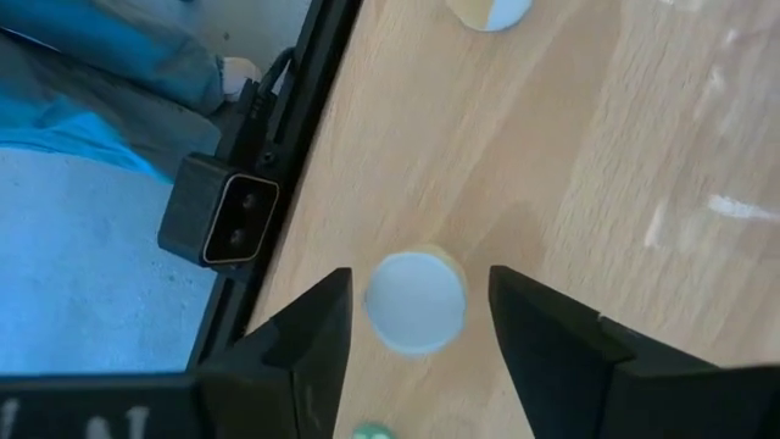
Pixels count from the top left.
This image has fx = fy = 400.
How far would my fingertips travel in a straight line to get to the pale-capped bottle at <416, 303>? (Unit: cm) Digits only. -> 0.8
